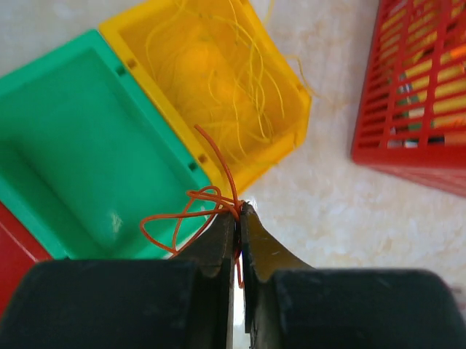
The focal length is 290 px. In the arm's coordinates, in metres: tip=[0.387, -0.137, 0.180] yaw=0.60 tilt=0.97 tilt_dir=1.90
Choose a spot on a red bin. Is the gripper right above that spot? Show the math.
Red bin: pixel (410, 132)
Going straight down, the gripper lands at: (186, 201)
Error right in the picture ≈ 0.200 m
Error up in the picture ≈ 0.066 m
Picture right, in the arm's axes = (cos(yaw), sin(yaw)) = (cos(0.60), sin(0.60)) = (0.825, 0.565)
Picture up, in the arm's axes = (-sin(yaw), cos(yaw)) = (-0.565, 0.825)
Move = error right · picture right + error up · picture up = 0.200 · (0.825, 0.565) + 0.066 · (-0.565, 0.825) = (0.128, 0.167) m
Target = tip + move = (0.387, -0.137) + (0.128, 0.167) = (0.515, 0.030) m
Length of the move = √(0.128² + 0.167²) = 0.210 m
Lined up (within 0.02 m)? 0.210 ≥ 0.02, so no
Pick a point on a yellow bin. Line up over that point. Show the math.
Yellow bin: pixel (202, 57)
Going straight down, the gripper lands at: (186, 201)
Error right in the picture ≈ 0.017 m
Error up in the picture ≈ 0.153 m
Picture right, in the arm's axes = (cos(yaw), sin(yaw)) = (cos(0.60), sin(0.60)) = (0.825, 0.565)
Picture up, in the arm's axes = (-sin(yaw), cos(yaw)) = (-0.565, 0.825)
Move = error right · picture right + error up · picture up = 0.017 · (0.825, 0.565) + 0.153 · (-0.565, 0.825) = (-0.072, 0.136) m
Target = tip + move = (0.387, -0.137) + (-0.072, 0.136) = (0.315, -0.001) m
Length of the move = √((-0.072)² + 0.136²) = 0.154 m
Lined up before the move (within 0.02 m)? 0.154 ≥ 0.02, so no
